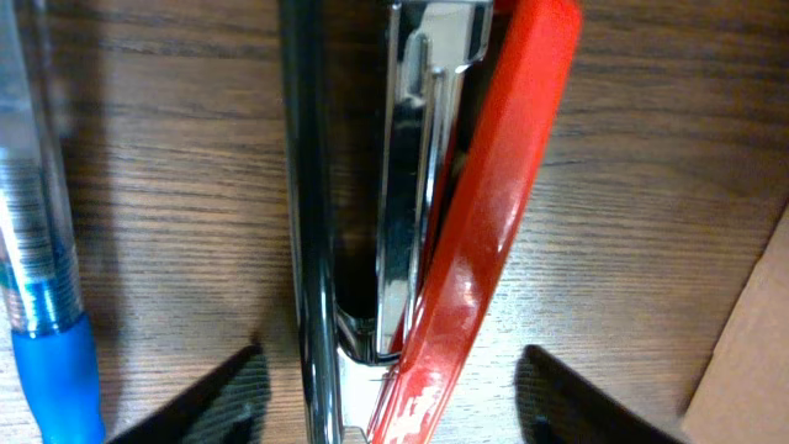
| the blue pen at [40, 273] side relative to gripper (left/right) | Left. |
